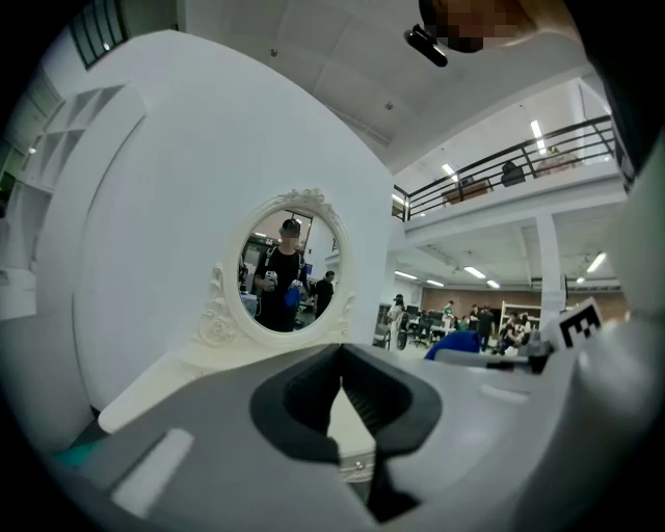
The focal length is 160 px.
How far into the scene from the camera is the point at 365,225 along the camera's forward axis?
839mm

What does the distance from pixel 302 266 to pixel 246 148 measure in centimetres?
65.3

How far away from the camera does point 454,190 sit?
2.406 m

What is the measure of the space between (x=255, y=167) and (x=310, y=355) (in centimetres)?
82.0

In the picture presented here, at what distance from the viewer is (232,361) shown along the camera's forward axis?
0.506 metres

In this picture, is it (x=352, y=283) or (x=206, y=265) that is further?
(x=352, y=283)

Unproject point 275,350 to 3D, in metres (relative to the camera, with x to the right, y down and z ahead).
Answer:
(-0.254, 0.349, 0.587)

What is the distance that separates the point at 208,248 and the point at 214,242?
0.116 feet

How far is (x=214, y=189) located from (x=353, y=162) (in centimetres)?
76.3

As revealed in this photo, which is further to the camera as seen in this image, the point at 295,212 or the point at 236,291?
the point at 295,212

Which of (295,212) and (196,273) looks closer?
(196,273)

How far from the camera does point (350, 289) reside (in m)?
0.735

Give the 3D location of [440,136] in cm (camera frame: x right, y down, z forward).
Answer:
(240.6, -305.1, 263.1)

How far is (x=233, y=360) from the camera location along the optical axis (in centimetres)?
50.8

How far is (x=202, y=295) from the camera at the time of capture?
0.491 m

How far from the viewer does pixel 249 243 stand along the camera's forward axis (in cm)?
60.3

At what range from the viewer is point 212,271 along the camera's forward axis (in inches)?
20.21
